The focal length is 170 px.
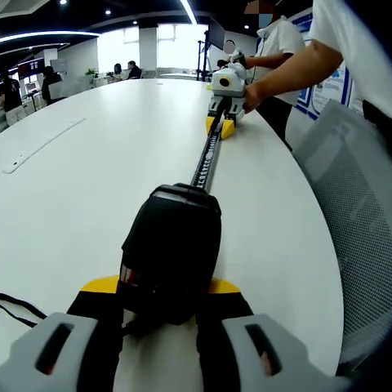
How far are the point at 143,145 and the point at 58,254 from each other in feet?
0.742

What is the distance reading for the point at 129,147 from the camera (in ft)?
0.909

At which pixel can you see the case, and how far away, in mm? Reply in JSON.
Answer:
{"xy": [174, 245], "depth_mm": 71}

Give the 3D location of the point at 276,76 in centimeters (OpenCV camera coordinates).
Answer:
(22.7, -30.7, 33.7)

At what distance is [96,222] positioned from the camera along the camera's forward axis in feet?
0.509

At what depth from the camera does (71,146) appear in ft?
0.879

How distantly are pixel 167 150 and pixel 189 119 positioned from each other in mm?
190

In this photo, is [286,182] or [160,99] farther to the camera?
[160,99]

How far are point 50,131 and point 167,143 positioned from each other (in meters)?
0.361

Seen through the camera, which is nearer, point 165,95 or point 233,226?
point 233,226

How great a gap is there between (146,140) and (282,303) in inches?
12.65

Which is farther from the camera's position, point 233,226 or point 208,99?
point 208,99

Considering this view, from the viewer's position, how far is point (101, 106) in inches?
19.93

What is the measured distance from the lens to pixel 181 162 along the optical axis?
10.17 inches

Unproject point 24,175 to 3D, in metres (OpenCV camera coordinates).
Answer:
(-0.299, -0.039, 0.187)

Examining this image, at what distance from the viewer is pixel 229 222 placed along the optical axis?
18.4cm

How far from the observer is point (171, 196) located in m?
0.081

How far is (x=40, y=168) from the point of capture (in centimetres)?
20.7

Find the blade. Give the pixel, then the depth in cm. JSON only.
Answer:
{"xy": [205, 159], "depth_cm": 25.6}
